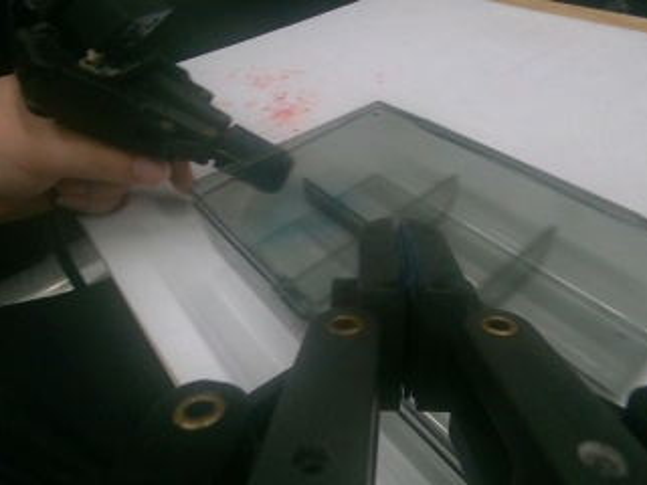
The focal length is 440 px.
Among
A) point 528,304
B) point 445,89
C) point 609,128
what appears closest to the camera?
point 528,304

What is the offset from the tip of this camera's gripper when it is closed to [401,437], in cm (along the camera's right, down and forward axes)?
(1.0, 6.6, 4.9)

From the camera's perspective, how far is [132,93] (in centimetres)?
22.4

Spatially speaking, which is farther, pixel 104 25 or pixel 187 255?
pixel 187 255

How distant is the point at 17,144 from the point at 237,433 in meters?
0.229

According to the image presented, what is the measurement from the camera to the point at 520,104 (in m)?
0.326

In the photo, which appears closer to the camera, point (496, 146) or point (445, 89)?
point (496, 146)

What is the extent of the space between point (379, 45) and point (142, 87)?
0.932ft

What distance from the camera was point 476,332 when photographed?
0.218ft

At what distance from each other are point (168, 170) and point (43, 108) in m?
0.060

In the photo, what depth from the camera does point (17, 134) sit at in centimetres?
22.3

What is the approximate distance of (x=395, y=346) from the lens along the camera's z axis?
0.078m

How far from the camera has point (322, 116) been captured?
0.348 meters

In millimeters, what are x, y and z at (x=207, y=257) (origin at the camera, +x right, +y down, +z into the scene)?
(-64, 8, 249)

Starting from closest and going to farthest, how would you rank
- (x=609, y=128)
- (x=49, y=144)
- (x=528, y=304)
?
(x=528, y=304)
(x=49, y=144)
(x=609, y=128)

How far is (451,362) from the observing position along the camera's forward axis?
0.238 feet

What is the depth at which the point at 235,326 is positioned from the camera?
8.36 inches

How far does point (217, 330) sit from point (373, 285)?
149 millimetres

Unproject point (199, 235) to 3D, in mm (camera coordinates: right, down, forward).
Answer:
(-72, -4, 265)

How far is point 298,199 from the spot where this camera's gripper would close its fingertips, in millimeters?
137

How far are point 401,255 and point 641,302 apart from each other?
15.9 cm

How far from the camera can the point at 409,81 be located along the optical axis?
375 mm

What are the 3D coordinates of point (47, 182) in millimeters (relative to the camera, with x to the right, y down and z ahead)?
(-144, -31, 243)

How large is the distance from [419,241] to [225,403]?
53 millimetres

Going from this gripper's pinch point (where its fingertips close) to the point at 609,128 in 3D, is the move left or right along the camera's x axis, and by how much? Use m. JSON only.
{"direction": "right", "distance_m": 0.180}

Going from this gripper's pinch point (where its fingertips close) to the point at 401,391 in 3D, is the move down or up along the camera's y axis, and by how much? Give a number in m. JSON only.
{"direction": "down", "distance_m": 0.020}

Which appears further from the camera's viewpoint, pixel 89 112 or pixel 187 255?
pixel 187 255
